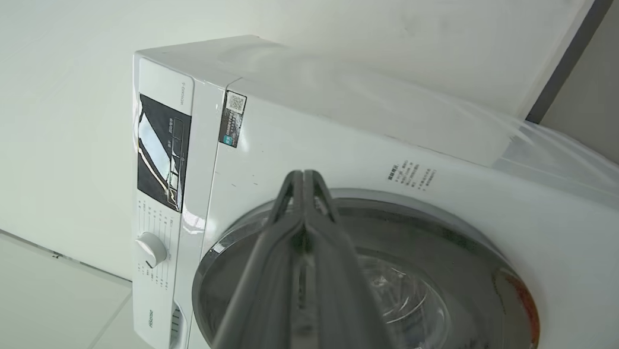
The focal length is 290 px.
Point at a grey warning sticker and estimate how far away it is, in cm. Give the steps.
Pixel: (234, 107)
Edge pixels: (227, 144), (236, 93)
Apparent span = sqrt((236 - 227)^2 + (144 - 93)^2) = 52 px
Real span: about 6.4 cm
Depth = focal length * real span / apparent span = 290 * 6.4 / 52 = 35.7 cm
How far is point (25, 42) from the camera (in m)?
0.944
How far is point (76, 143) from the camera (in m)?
1.080
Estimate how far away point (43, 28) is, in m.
0.913
